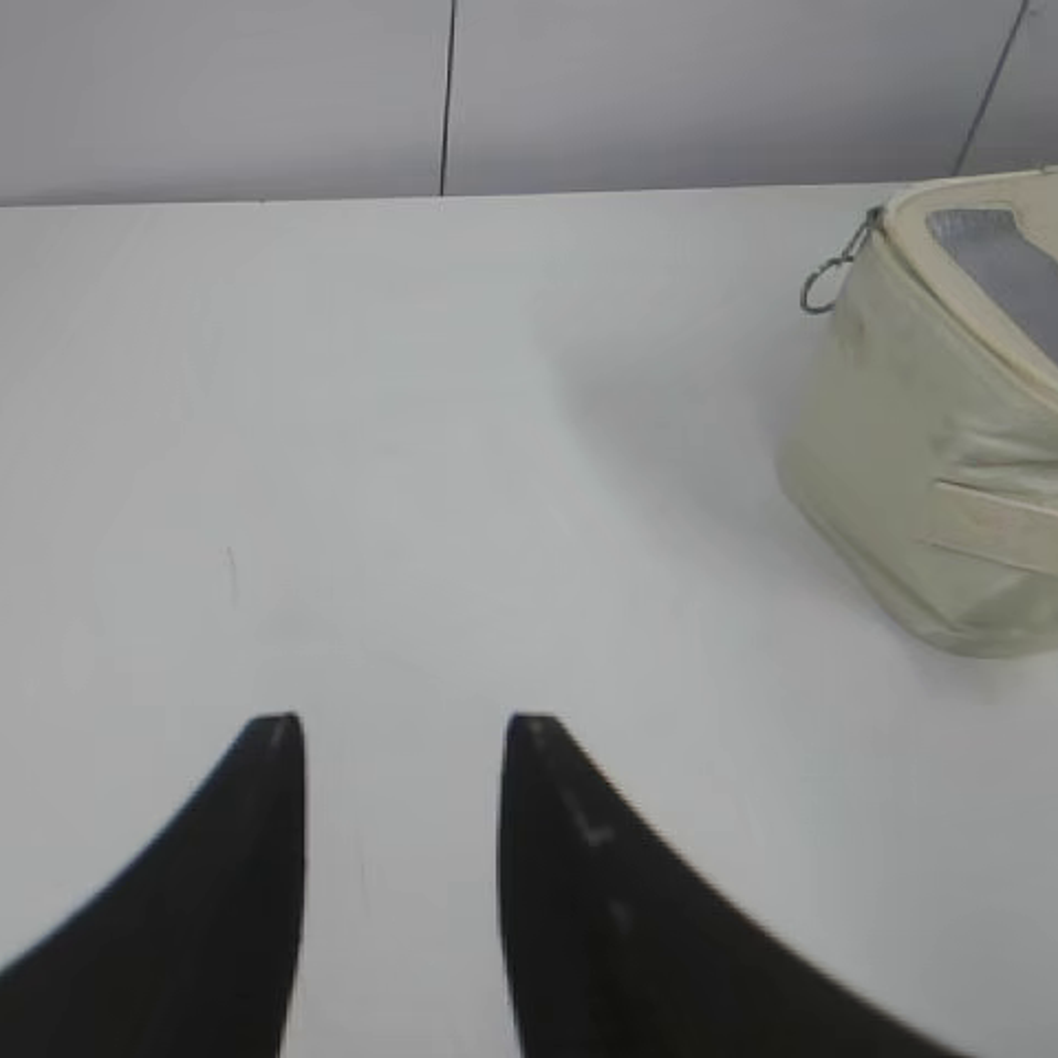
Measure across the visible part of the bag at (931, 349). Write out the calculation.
Actual span: about 18.6 cm
Edges: (931, 184), (931, 642)
Span in pixels = 642 - 184 = 458 px
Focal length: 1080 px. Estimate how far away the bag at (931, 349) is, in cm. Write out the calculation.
Depth = focal length * actual span / span in pixels = 1080 * 18.6 / 458 = 43.9 cm
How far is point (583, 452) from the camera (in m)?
0.541
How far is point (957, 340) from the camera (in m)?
0.387
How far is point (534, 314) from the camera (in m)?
0.622
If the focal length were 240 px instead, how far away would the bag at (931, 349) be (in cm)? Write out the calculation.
Depth = focal length * actual span / span in pixels = 240 * 18.6 / 458 = 9.7 cm
